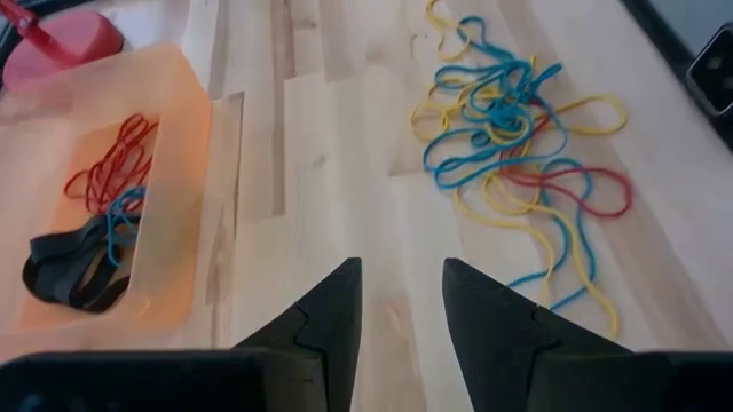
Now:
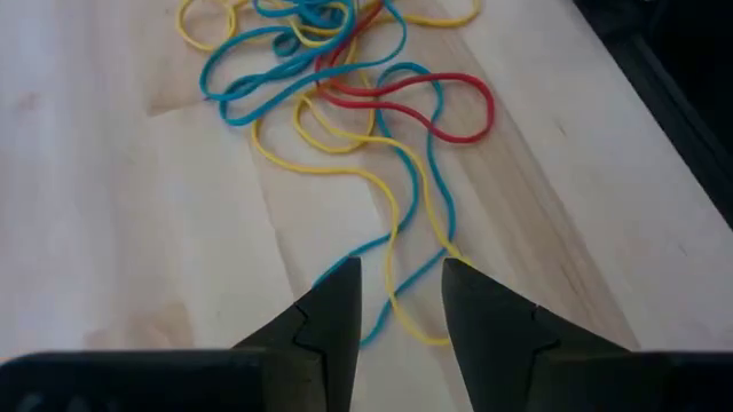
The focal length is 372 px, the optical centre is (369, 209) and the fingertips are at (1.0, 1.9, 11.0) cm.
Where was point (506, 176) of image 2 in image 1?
[638, 244]
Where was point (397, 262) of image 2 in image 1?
[550, 291]
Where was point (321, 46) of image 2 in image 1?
[507, 144]
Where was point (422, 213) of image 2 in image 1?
[570, 260]
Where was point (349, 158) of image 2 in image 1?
[520, 218]
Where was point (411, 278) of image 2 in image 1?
[559, 304]
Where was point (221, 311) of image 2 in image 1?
[427, 303]
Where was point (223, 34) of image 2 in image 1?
[439, 130]
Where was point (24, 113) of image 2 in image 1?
[318, 168]
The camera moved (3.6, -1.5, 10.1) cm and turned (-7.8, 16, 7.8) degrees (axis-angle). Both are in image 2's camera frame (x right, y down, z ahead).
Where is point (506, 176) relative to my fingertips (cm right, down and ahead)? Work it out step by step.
Match in image 1: (638, 244)
Lens distortion: small, but there's too little parallax to triangulate reliably
Estimated depth ≈ 16.5 cm
Right of the camera = (x − centre x) × depth ÷ focal length = (506 − 369) × 16.5 ÷ 372 = 6.1 cm
Down from the camera = (y − centre y) × depth ÷ focal length = (176 − 209) × 16.5 ÷ 372 = -1.5 cm
From the fingertips = (right, down, depth) − fingertips = (6.1, -1.5, 16.5) − (1.0, 1.9, 11.0) = (5.1, -3.4, 5.5) cm
Between the fingers? no
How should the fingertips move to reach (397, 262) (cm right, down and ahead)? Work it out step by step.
Match in image 1: (550, 291)
Lens distortion: too large to triangulate
Estimated depth ≈ 15.5 cm
Right of the camera = (x − centre x) × depth ÷ focal length = (397 − 369) × 15.5 ÷ 372 = 1.2 cm
Down from the camera = (y − centre y) × depth ÷ focal length = (262 − 209) × 15.5 ÷ 372 = 2.2 cm
From the fingertips = (right, down, depth) − fingertips = (1.2, 2.2, 15.5) − (1.0, 1.9, 11.0) = (0.2, 0.3, 4.5) cm
Between the fingers? no
